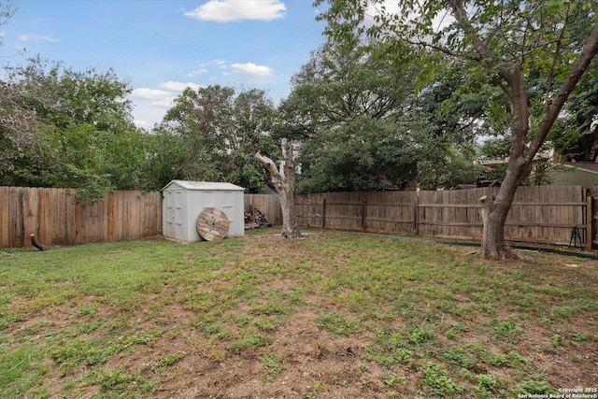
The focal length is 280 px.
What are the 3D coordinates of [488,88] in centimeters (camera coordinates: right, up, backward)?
(620, 364, -933)

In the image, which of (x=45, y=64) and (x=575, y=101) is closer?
(x=575, y=101)

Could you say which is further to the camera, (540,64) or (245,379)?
(540,64)

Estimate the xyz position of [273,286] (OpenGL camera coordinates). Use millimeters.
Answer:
(-367, -1240, -4062)

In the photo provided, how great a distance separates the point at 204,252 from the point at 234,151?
25.7 feet

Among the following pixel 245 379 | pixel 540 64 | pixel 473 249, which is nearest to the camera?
pixel 245 379

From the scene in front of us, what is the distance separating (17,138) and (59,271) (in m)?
2.65

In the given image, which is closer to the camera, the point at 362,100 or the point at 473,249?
the point at 473,249

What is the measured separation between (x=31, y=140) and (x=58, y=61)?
8.10 m

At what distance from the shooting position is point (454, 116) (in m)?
11.7

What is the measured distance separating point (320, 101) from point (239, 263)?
32.4ft

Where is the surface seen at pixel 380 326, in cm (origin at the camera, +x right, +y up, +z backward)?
(81, -125, -281)

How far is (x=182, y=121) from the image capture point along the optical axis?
47.6 feet

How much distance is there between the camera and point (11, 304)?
335 centimetres

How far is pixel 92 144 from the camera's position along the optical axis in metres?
8.52

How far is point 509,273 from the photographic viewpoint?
470 centimetres

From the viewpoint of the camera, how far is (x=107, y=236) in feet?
27.5

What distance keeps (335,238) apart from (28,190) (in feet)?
26.5

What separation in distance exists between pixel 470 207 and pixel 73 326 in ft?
29.9

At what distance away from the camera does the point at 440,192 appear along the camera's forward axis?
8938 millimetres

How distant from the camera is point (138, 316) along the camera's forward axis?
10.0 ft

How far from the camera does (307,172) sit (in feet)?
41.6

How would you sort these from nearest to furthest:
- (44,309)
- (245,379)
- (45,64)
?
(245,379) < (44,309) < (45,64)
